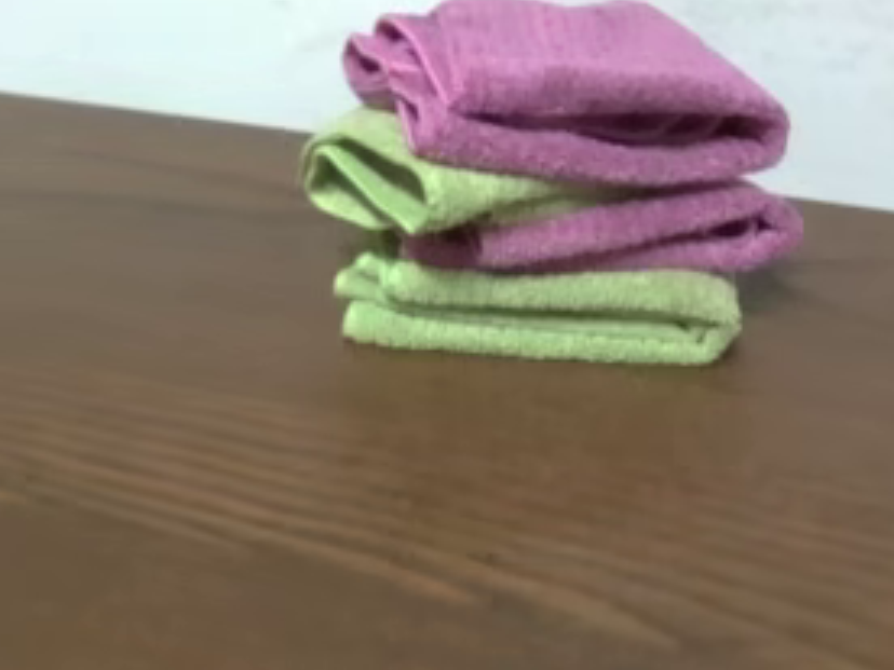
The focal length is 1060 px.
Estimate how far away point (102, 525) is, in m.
0.347
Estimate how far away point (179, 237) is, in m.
0.522
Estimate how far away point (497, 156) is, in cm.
36.5
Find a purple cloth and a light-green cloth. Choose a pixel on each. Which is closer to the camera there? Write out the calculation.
Purple cloth: at (539, 89), depth ≈ 36.6 cm
Light-green cloth: at (655, 315), depth ≈ 42.1 cm
Compare the depths: 36.6 < 42.1
Closer to the camera: purple cloth
